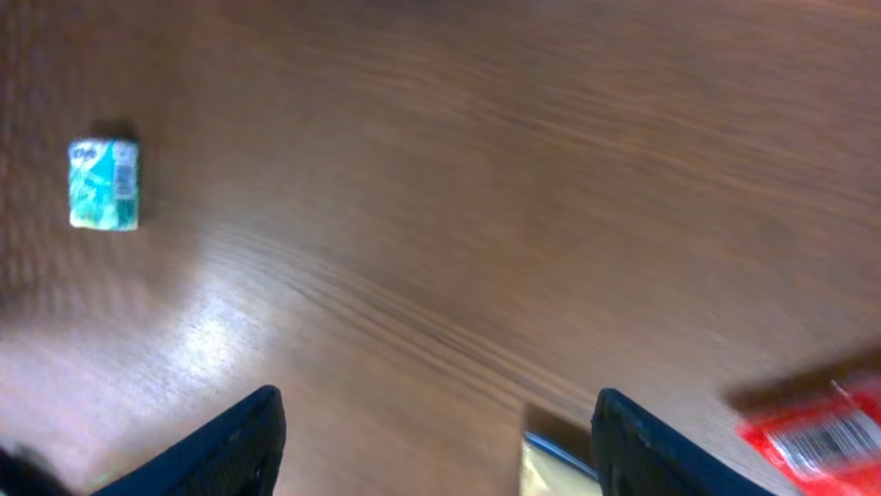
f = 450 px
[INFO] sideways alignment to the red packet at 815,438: Right: 0.189 meters.
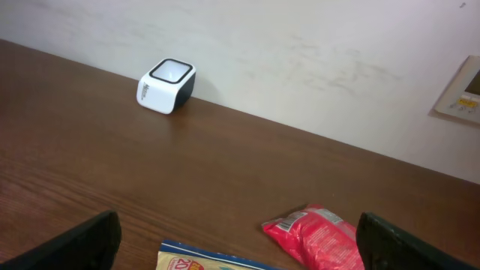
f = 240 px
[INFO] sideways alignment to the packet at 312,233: Right: 0.085 meters.
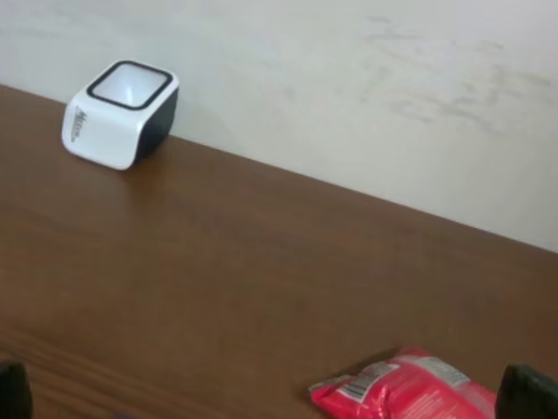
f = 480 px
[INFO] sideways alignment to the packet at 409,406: Right: 0.085 meters.
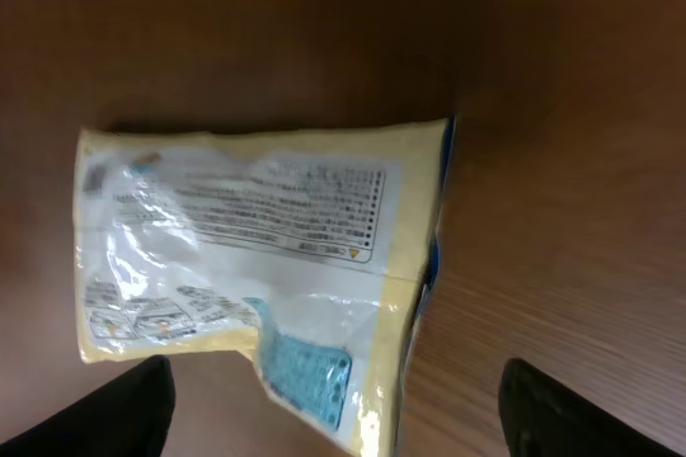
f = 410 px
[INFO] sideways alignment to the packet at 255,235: Left: 0.038 meters.
